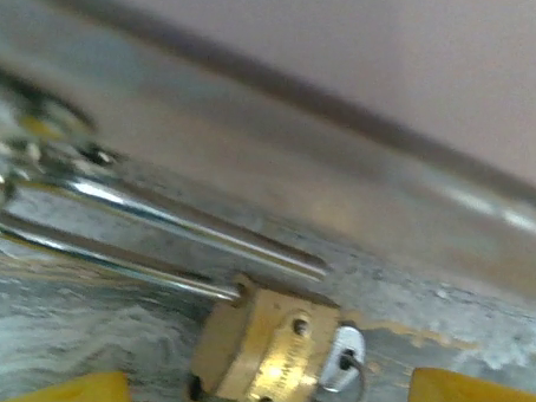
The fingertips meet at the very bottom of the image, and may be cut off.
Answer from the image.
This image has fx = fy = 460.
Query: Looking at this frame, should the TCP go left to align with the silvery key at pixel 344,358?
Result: no
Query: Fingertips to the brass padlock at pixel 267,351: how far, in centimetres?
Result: about 1.0 cm
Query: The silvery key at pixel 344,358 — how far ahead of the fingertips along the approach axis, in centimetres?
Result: about 2.0 cm
